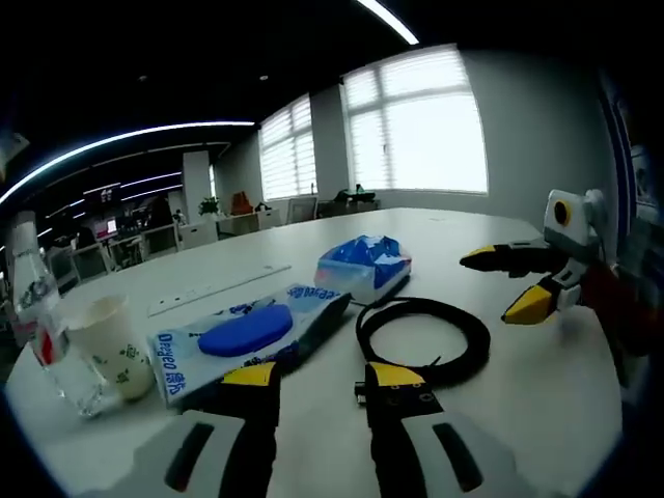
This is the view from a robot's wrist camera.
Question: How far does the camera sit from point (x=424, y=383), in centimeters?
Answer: Approximately 8.0 cm

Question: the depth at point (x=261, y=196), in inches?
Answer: Approximately 180.5 in

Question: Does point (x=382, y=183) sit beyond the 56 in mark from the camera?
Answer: Yep

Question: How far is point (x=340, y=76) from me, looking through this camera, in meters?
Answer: Approximately 2.308 m

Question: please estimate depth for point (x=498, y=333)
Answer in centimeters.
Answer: Approximately 17.4 cm

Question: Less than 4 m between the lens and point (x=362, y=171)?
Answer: Yep

